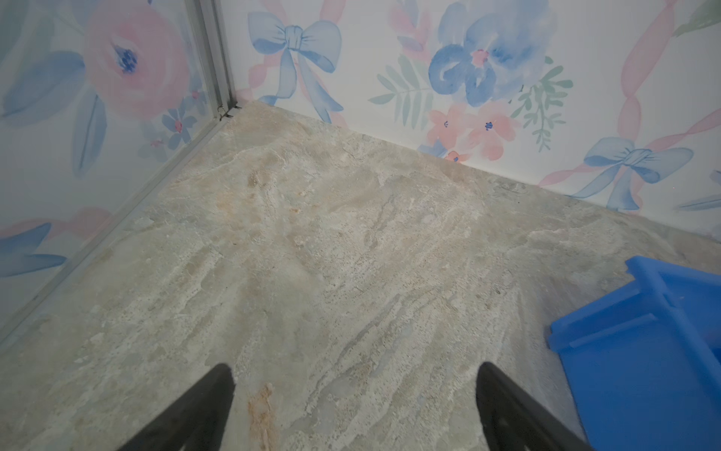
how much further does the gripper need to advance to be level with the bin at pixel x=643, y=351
68 millimetres
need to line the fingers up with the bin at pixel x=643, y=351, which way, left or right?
Right
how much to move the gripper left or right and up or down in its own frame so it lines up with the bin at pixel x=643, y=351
221 millimetres to the right / 76 millimetres down
